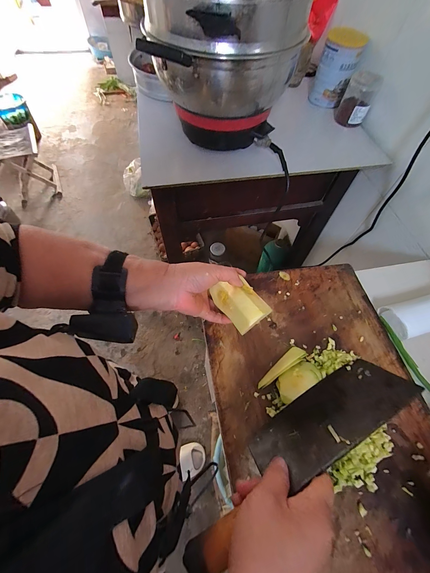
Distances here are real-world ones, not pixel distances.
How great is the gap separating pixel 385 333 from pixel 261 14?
1.743 feet

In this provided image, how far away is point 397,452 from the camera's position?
0.335 metres

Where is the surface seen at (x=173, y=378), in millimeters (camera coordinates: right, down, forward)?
(-203, 445, 1170)

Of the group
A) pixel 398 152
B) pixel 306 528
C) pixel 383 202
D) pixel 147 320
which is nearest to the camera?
pixel 306 528

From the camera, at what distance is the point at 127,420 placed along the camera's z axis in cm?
24.2

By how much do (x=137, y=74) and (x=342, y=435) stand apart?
955 mm

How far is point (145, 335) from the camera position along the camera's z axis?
4.200 feet

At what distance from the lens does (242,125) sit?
51.8 cm

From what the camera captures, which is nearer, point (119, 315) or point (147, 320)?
point (119, 315)

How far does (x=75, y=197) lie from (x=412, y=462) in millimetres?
2136

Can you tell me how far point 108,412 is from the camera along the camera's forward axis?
0.688 feet

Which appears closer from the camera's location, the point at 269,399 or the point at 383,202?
the point at 269,399

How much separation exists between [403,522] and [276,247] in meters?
0.975

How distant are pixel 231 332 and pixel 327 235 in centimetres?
65.9

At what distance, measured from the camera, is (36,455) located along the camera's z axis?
14.8 centimetres

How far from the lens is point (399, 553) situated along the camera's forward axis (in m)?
0.282

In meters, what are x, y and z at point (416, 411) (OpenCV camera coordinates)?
(0.300, 0.186, 0.359)

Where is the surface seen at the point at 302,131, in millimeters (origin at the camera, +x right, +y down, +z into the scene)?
(280, -497, 770)

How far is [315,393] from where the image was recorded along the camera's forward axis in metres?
0.317

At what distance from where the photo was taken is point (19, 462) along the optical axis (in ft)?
0.469

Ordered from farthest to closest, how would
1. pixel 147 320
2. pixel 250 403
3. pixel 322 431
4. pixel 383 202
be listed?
pixel 147 320 → pixel 383 202 → pixel 250 403 → pixel 322 431

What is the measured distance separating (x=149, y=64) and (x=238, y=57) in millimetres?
578

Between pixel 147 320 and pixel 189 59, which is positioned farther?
pixel 147 320
